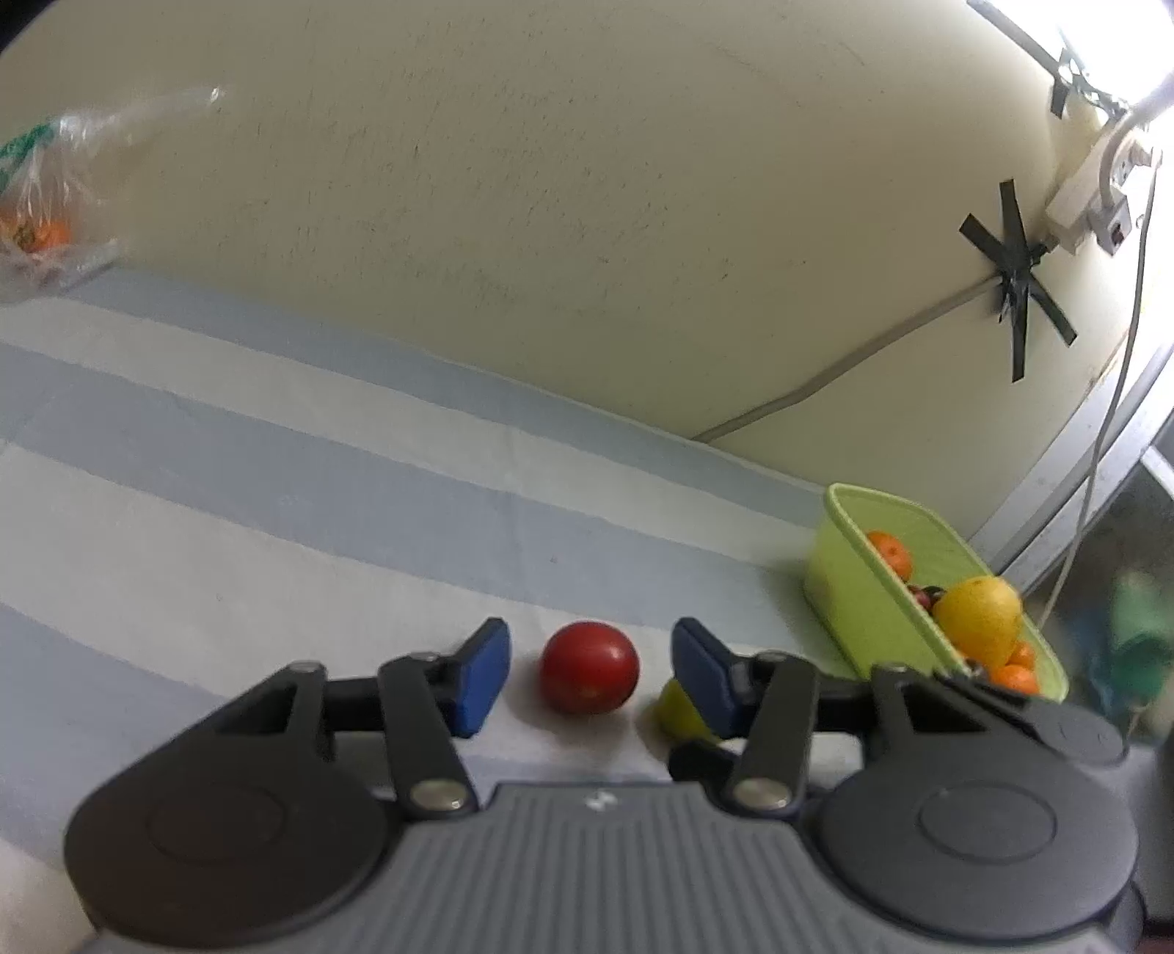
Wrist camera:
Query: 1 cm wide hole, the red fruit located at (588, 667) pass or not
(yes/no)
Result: No.
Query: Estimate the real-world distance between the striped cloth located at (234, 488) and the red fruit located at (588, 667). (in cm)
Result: 13.7
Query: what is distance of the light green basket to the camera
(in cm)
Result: 24.1
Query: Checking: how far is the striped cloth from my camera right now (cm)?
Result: 16.3
